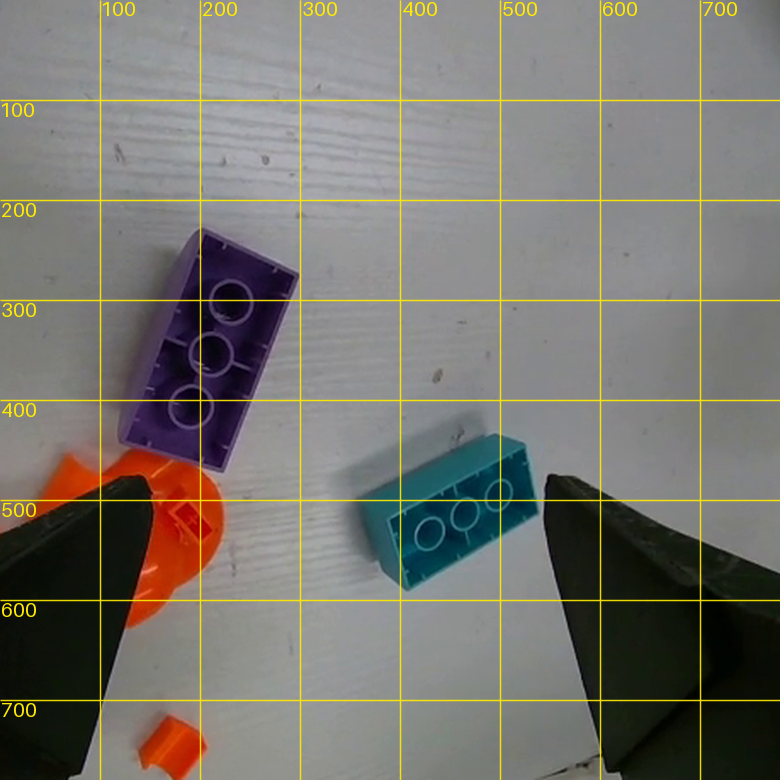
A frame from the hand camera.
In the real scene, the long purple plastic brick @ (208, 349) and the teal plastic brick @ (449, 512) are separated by 10.5 cm, point to point.
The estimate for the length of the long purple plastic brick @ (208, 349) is 6.3 cm.
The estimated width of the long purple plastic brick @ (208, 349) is 3.4 cm.
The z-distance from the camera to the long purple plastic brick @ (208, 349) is 19.4 cm.
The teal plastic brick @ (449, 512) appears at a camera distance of 24.1 cm.
